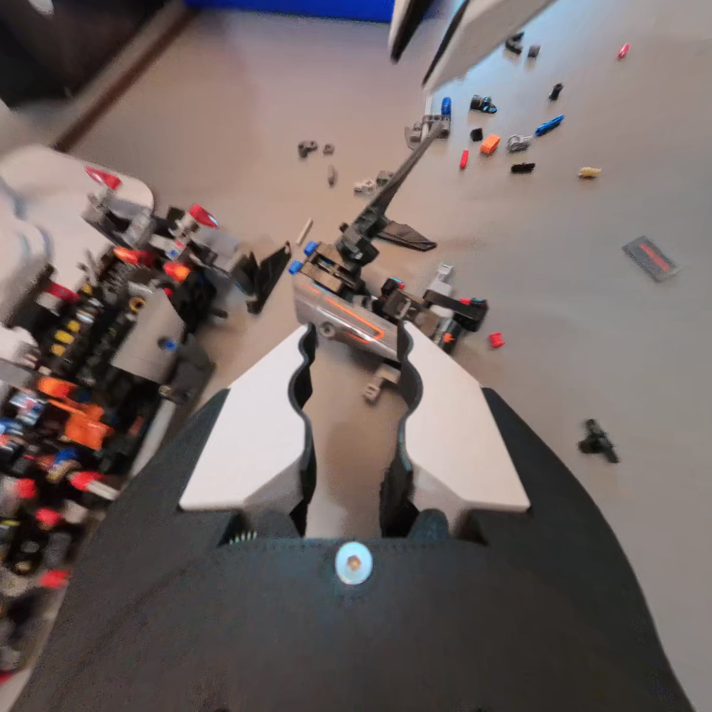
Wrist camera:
the point at <223, 12> z-depth (cm) ... 32.4
closer to viewer the point at <101, 179> vs the point at <556, 192> ... point at <101, 179>
the point at <149, 287> distance from viewpoint (cm) ... 18.9
Distance (the point at <556, 192>, the point at <149, 287>) (cm) ... 29.1
sensor-to-point at <255, 180> distance (cm) ... 24.6
